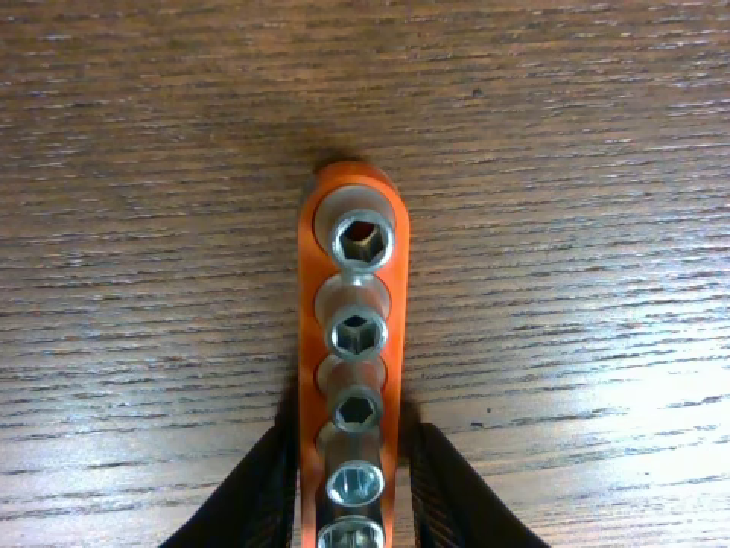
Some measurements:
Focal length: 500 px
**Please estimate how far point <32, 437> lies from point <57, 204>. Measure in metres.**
The distance is about 0.048 m.

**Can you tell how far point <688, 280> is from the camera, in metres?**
Looks like 0.089 m.

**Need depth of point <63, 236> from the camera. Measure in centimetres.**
Somewhere near 8.0 cm.

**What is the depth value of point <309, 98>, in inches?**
That's 2.9 in.

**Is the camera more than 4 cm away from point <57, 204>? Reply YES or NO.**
YES

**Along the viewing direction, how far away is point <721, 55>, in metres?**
Estimated at 0.076 m.

